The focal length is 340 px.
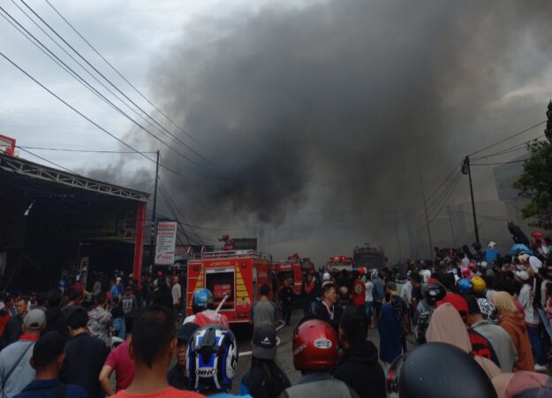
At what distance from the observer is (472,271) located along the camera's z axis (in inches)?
353

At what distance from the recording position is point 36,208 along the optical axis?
22.5m

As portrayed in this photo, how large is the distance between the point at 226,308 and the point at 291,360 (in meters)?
3.21

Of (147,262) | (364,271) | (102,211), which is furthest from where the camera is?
(147,262)

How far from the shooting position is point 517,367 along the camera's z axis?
11.8ft

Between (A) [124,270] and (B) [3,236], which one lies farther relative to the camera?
(A) [124,270]

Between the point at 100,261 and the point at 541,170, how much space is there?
2835 cm

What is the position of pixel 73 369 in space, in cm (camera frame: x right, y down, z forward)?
(-192, 161, 322)

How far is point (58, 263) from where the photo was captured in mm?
23781

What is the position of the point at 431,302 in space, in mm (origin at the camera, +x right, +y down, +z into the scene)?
(1699, 1124, 3719)

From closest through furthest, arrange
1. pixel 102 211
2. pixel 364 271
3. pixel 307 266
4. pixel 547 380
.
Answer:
pixel 547 380
pixel 364 271
pixel 307 266
pixel 102 211

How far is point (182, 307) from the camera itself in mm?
14281

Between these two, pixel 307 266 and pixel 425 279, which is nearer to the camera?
pixel 425 279

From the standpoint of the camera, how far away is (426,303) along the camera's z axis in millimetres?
4875

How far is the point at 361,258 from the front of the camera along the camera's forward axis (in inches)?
851

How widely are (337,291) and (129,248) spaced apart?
23.4 m

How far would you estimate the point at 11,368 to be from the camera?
3.11m

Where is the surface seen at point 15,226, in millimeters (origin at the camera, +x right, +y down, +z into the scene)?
(-15624, 1668, 20406)

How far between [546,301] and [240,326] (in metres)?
7.97

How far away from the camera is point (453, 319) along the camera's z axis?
8.21 ft

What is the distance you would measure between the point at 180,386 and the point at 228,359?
108 centimetres

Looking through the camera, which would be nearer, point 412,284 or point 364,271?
point 412,284

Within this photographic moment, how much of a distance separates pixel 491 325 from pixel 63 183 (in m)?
20.0
